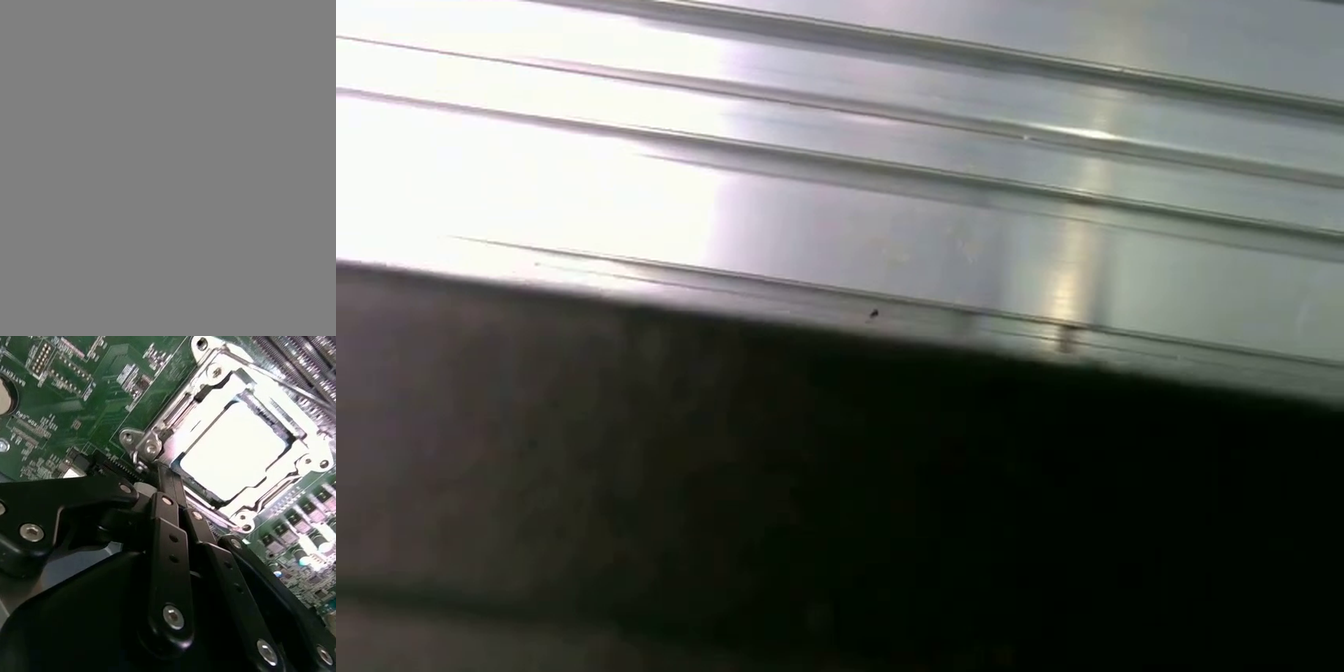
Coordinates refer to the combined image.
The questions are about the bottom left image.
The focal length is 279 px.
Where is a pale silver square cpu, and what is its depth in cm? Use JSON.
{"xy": [236, 451], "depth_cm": 14.4}
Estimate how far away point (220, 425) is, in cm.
13.7
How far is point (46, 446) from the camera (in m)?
0.154
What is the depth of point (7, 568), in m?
0.071
